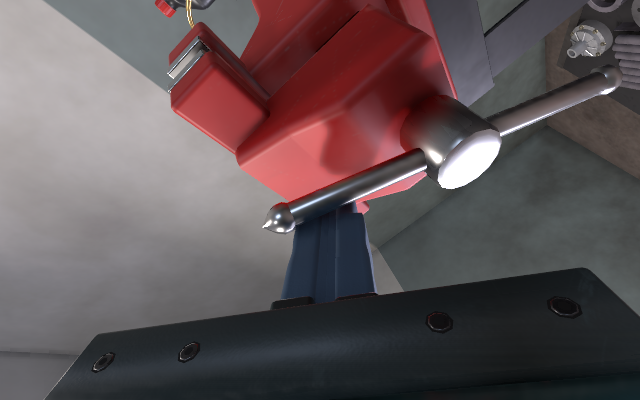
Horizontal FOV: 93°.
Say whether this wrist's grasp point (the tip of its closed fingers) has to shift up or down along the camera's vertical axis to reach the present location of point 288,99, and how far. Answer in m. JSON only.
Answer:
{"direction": "up", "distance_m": 0.048}

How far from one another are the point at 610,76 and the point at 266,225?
0.154 m

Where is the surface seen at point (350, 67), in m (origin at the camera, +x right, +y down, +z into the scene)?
(0.012, -0.054, 0.123)

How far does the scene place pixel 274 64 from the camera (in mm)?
173

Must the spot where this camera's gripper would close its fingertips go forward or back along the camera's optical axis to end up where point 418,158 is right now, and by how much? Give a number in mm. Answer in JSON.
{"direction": "back", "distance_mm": 34}

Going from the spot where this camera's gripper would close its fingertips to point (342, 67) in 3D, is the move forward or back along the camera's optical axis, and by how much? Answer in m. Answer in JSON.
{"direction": "back", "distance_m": 0.027}

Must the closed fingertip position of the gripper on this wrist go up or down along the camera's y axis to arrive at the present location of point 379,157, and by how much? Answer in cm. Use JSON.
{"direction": "up", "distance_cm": 2.2}

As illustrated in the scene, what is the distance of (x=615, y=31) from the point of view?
2.906 feet

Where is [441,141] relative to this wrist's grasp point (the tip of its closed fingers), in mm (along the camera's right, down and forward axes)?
(38, -24, -40)

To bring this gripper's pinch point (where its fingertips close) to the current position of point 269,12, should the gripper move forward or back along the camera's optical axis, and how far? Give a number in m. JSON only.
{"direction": "forward", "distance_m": 0.041}

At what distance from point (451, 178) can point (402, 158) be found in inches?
0.83

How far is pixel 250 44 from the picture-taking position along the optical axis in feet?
0.618

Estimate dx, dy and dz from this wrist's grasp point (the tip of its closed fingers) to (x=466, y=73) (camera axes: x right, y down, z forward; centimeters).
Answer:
(11.0, -10.3, 9.0)

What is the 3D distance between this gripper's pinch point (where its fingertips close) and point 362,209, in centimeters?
6.7

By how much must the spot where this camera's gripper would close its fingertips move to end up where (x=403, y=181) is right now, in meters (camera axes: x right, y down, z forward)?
(0.037, -0.012, 0.009)

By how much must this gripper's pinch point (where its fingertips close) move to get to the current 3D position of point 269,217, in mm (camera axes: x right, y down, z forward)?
(-27, 5, -38)

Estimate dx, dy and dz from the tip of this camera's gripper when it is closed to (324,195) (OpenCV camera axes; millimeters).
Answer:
(-6, -4, -37)

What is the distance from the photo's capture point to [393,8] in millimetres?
168

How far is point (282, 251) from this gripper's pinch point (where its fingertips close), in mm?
1589
